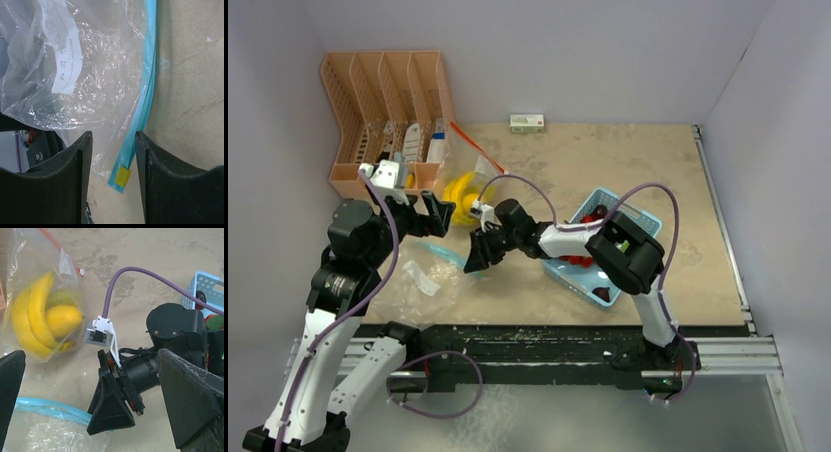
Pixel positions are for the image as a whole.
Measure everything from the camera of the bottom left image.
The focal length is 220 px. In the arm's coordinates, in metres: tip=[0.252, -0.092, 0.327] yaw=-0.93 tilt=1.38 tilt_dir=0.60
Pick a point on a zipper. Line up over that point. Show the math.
Zipper: pixel (48, 406)
Going straight down, the gripper lands at: (63, 416)
Offset right in the image ≈ -0.029 m
Offset up in the image ≈ 0.015 m
Image right, in the arm's axes = (cos(yaw), sin(yaw)) = (cos(-0.93), sin(-0.93)) = (0.598, -0.802)
Image up, in the arm's axes = (-sin(yaw), cos(yaw)) = (0.802, 0.598)
Move = offset right × image right + offset up × image up = -0.029 × (0.598, -0.802) + 0.015 × (0.802, 0.598) = (-0.005, 0.032) m
New position = tip + move = (0.252, -0.092) + (-0.005, 0.032) = (0.247, -0.060) m
Distance to move = √((-0.005)² + 0.032²) = 0.032 m
Lined up before the move (within 0.02 m)? 0.032 ≥ 0.02, so no
